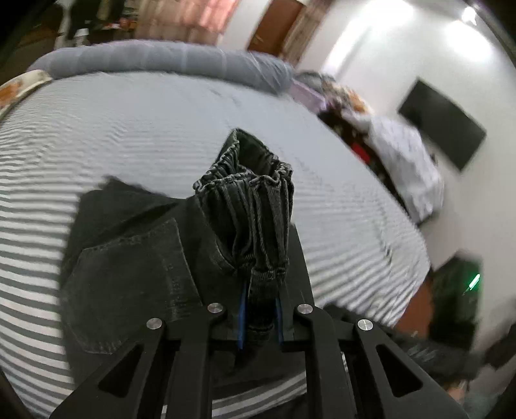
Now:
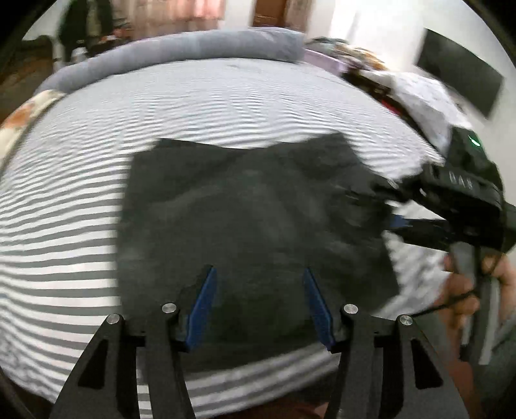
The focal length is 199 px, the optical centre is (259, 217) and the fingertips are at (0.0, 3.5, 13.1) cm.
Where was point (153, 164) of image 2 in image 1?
[96, 205]
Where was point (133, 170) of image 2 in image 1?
[80, 209]
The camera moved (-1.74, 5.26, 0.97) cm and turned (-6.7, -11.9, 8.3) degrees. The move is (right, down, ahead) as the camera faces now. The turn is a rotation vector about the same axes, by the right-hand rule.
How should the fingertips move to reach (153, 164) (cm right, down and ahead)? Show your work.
Match in image 1: (96, 205)
Lens distortion: too large to triangulate
Depth ~ 21.0 cm
Right of the camera ~ -12.9 cm
Down from the camera ~ -6.4 cm
Offset = (right, down, depth) - fingertips = (-12.9, -6.4, 21.0) - (0.0, 3.5, 13.1) = (-12.9, -9.9, 7.9) cm
Between the fingers? no
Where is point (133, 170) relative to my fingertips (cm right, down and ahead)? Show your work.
Match in image 1: (80, 209)
Lens distortion: too large to triangulate
Depth ~ 20.4 cm
Right of the camera ~ -15.4 cm
Down from the camera ~ -5.7 cm
Offset = (right, down, depth) - fingertips = (-15.4, -5.7, 20.4) - (0.0, 3.5, 13.1) = (-15.4, -9.2, 7.3) cm
Between the fingers? no
